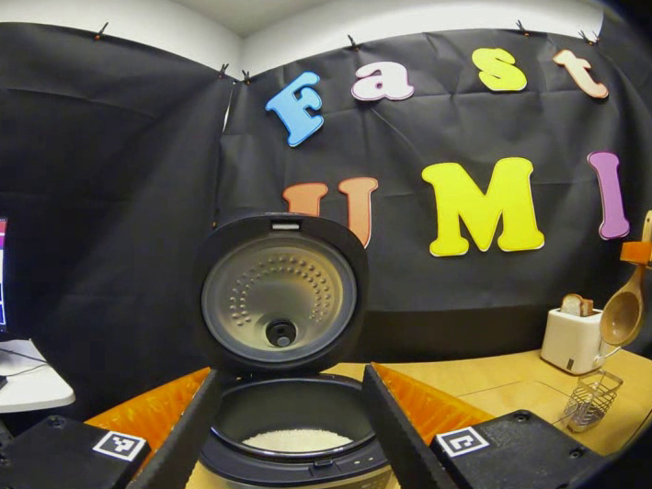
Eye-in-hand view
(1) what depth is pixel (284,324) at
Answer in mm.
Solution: Its depth is about 371 millimeters.
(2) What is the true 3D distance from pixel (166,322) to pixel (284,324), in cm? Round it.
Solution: Straight line: 73 centimeters.
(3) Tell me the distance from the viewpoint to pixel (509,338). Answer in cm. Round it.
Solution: I'd estimate 70 centimeters.
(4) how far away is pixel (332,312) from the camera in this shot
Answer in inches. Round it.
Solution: I'd say 15 inches.
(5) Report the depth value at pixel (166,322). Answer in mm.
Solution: It's about 878 millimeters away.
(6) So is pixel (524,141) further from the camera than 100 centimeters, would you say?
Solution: nope
